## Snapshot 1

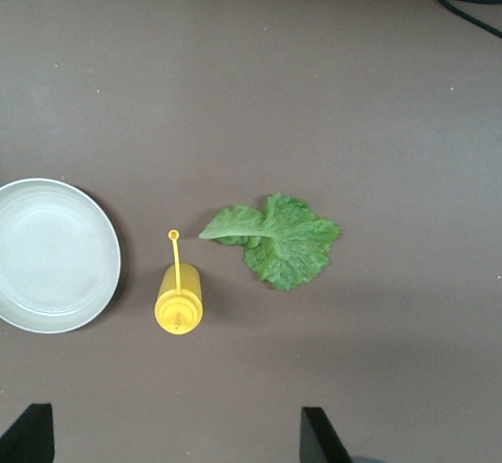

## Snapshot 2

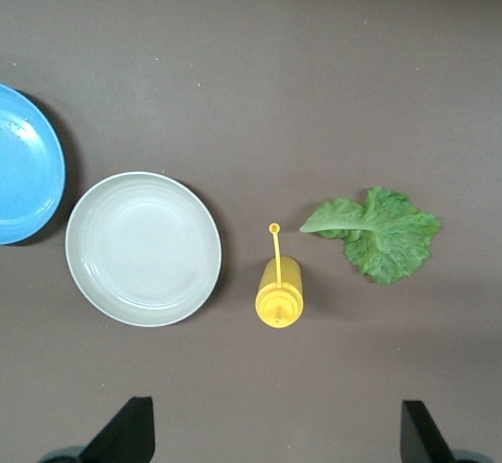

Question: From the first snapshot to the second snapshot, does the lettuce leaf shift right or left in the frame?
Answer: right

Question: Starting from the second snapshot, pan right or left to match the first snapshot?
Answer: right

